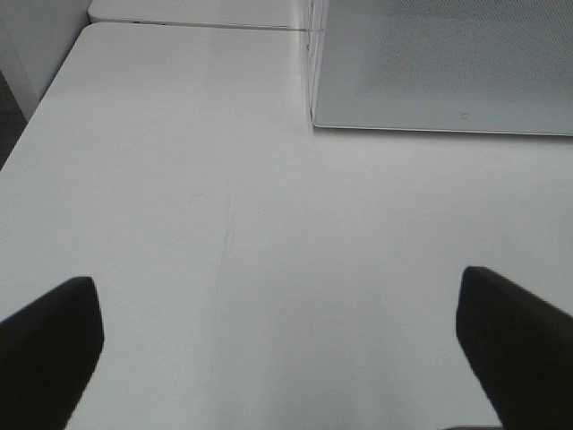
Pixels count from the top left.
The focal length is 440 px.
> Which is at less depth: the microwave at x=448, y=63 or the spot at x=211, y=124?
The microwave at x=448, y=63 is nearer the lens.
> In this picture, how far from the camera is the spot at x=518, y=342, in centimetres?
It's 9.6 cm away.
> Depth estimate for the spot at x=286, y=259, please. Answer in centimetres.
Approximately 41.6 cm.
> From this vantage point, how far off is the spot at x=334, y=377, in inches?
I'd say 13.6 in.
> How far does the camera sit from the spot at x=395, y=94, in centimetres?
Depth: 48.2 cm.
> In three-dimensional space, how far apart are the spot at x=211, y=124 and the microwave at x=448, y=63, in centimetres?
My estimate is 27.5 cm.
